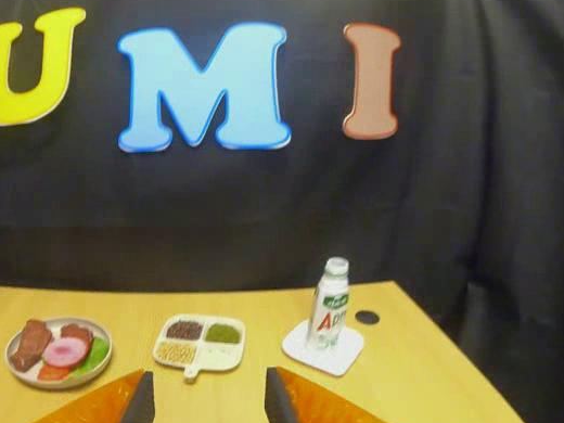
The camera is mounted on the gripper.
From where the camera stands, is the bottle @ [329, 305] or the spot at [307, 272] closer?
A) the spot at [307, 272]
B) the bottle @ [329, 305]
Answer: B
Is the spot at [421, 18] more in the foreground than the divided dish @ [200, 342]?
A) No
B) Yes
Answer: A
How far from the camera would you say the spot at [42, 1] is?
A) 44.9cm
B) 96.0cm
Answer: A
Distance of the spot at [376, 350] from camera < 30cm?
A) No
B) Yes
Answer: A
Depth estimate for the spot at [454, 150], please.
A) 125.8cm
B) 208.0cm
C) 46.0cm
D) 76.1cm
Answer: D
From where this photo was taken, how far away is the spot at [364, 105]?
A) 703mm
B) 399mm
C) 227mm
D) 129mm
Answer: A
